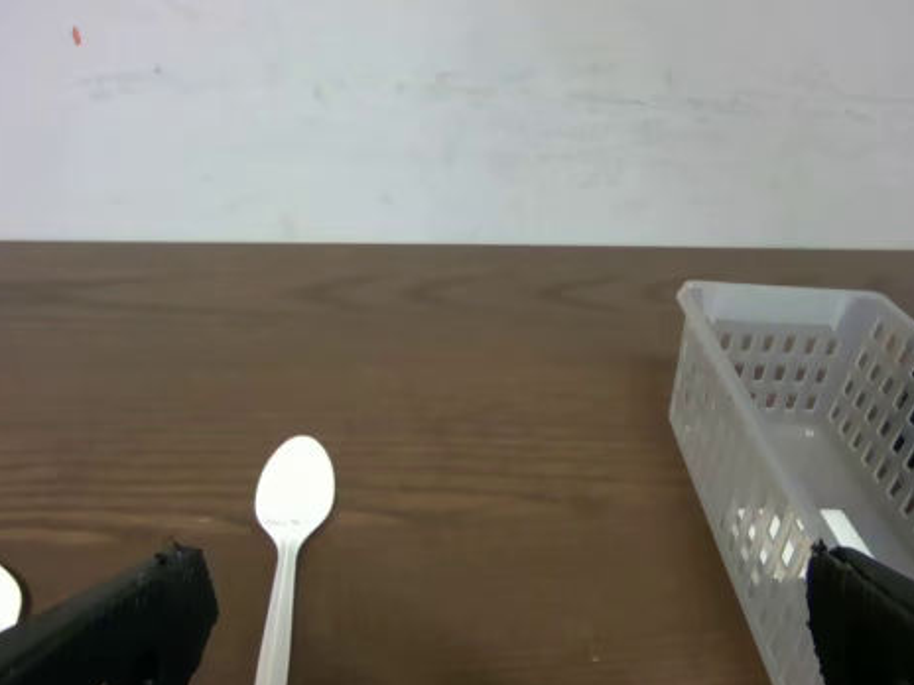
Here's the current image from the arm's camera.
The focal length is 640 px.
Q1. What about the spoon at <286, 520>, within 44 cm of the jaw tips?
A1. Yes.

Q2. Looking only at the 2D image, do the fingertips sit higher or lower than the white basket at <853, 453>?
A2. Lower.

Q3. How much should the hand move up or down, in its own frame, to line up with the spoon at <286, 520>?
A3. Down 13.3 cm.

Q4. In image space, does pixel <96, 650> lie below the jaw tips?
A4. Yes.

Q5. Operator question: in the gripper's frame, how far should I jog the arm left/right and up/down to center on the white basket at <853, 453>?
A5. Right 21.0 cm and down 14.9 cm.

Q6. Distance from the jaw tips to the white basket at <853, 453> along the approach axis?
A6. 24.7 cm.

